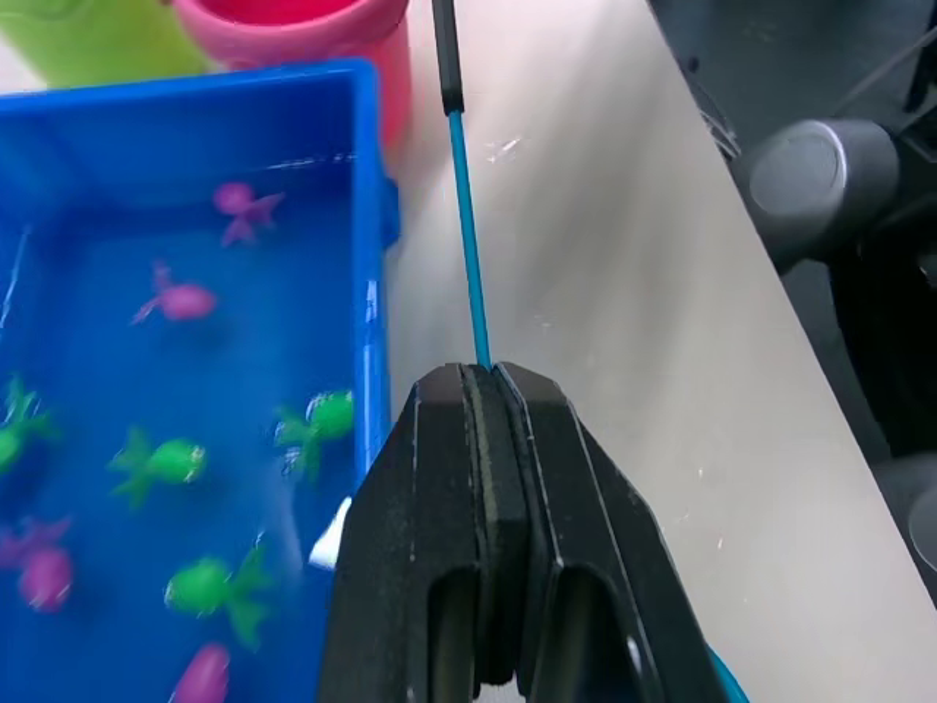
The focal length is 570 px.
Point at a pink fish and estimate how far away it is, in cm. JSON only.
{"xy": [232, 198], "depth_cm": 27.5}
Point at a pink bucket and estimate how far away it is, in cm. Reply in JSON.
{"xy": [242, 32], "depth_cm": 24.7}
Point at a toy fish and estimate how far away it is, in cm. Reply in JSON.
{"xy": [177, 462], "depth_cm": 22.6}
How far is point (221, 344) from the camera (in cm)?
26.1
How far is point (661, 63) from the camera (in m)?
0.379
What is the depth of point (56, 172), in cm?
27.1
